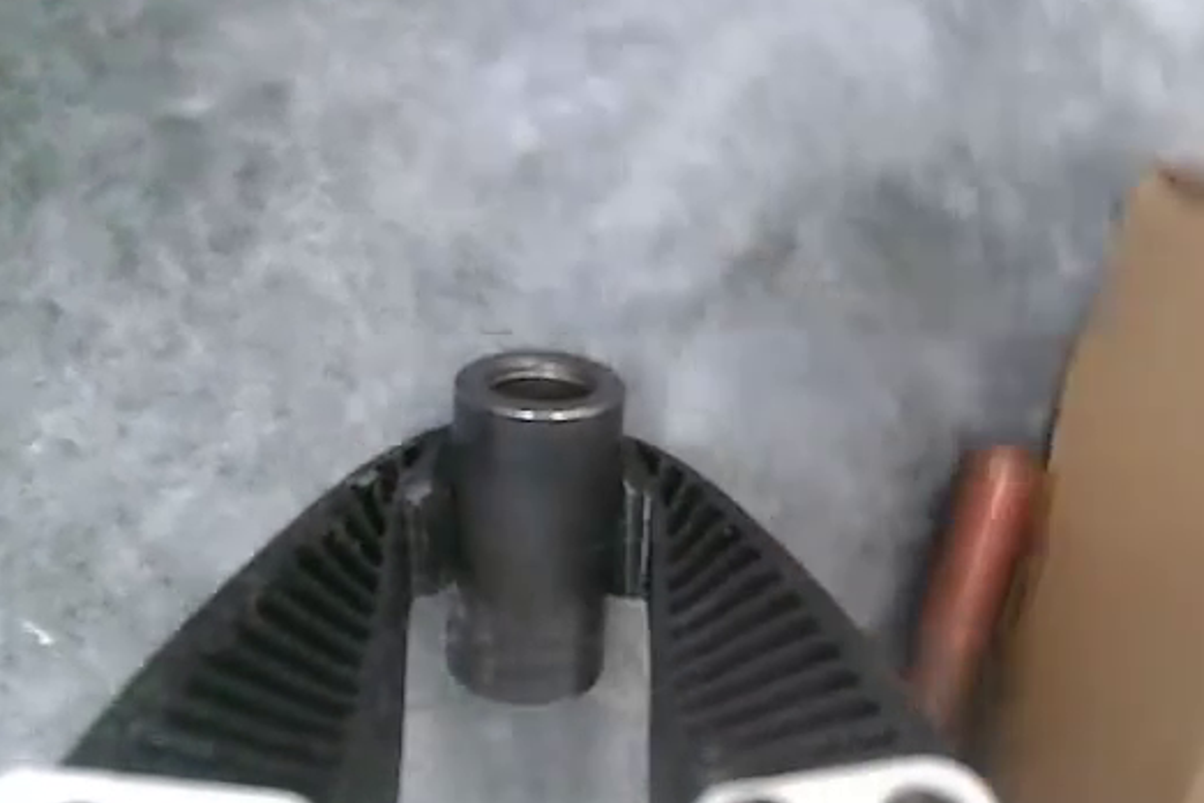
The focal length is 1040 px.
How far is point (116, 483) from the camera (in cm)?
11.3
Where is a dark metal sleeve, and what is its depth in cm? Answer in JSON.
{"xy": [531, 460], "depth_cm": 10.5}
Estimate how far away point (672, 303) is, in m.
0.119
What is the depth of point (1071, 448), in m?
0.126
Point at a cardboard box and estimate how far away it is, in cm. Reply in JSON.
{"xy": [1177, 568], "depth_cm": 10.7}
